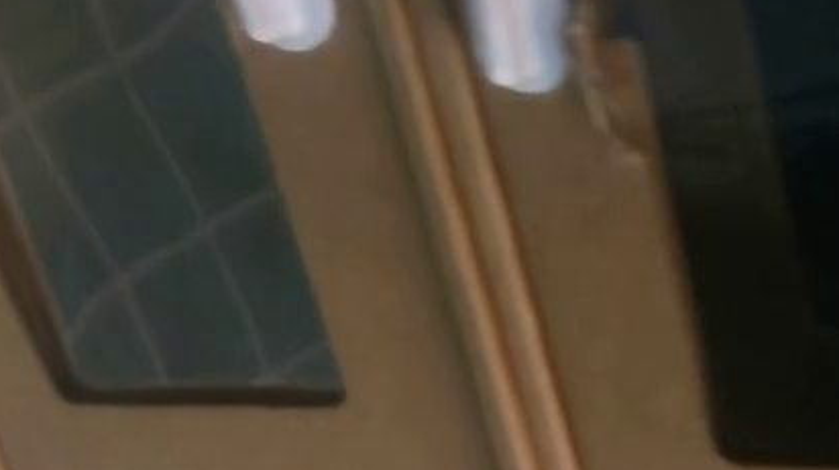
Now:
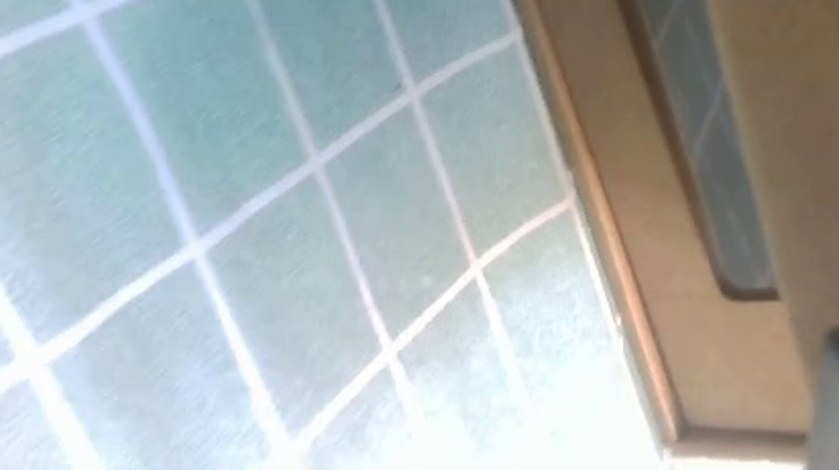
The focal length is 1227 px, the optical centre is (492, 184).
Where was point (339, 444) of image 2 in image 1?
out of view
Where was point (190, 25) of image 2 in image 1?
out of view
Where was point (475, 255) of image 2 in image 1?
out of view
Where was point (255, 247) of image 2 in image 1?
out of view
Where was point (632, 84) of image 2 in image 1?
out of view
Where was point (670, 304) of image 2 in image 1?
[7, 401]
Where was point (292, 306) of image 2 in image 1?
out of view
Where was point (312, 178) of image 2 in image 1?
out of view
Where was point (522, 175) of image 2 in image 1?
out of view
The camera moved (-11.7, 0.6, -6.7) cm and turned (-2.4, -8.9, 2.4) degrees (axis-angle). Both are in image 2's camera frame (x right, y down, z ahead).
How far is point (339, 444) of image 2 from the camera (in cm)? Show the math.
Same point in image 1: out of view, so can't triangulate
Depth ≈ 27.4 cm
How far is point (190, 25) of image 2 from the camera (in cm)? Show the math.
Same point in image 1: out of view, so can't triangulate
Depth ≈ 25.1 cm
